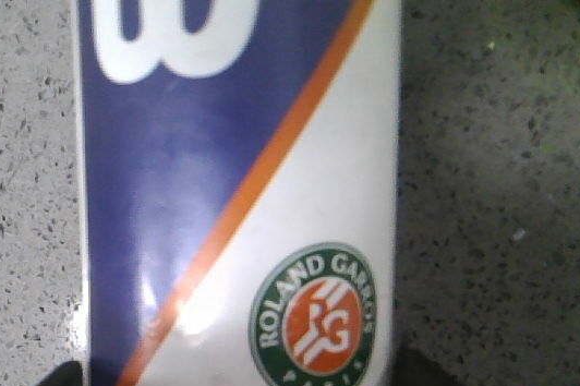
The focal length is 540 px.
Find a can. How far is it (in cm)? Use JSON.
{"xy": [239, 119], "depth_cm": 8.0}
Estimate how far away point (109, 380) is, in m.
0.10
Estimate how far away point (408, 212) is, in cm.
15.8
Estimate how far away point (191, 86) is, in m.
0.08
